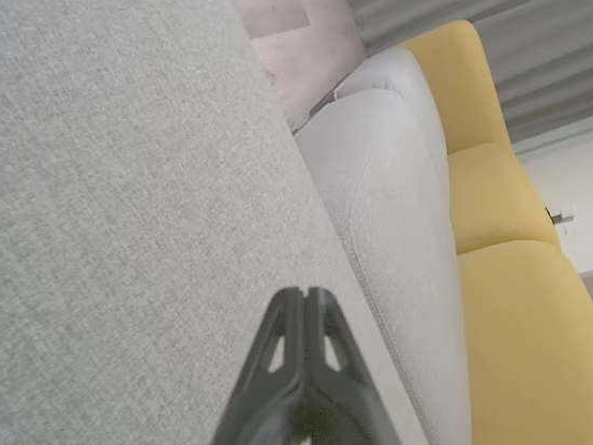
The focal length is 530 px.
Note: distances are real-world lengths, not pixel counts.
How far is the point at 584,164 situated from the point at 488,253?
1.530m

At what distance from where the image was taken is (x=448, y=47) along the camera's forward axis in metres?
2.739

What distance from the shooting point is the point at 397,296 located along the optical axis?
2.268ft

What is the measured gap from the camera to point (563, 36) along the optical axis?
10.992ft

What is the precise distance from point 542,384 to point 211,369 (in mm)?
1029

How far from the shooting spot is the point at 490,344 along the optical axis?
1232mm

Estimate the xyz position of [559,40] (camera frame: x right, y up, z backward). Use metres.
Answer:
(1.661, 1.152, -3.360)

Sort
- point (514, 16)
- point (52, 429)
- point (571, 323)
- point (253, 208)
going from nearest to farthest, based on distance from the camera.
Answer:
point (52, 429) → point (253, 208) → point (571, 323) → point (514, 16)

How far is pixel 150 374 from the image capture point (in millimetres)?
185

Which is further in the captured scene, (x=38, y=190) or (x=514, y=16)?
(x=514, y=16)

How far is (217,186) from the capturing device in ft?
0.893

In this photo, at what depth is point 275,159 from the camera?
368mm

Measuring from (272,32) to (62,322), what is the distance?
174.3cm

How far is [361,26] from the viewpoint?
3597 millimetres

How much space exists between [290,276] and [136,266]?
130 mm

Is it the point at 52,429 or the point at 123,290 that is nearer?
the point at 52,429

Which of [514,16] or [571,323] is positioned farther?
[514,16]

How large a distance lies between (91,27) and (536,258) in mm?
1550

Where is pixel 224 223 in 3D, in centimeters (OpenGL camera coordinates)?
(-3.6, -0.1, -26.6)

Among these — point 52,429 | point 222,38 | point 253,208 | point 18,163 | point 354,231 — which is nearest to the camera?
point 52,429

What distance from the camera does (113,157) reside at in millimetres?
208

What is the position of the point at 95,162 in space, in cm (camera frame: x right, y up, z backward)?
(-7.5, 2.2, -19.7)

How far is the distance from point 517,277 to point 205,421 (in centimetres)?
144.8
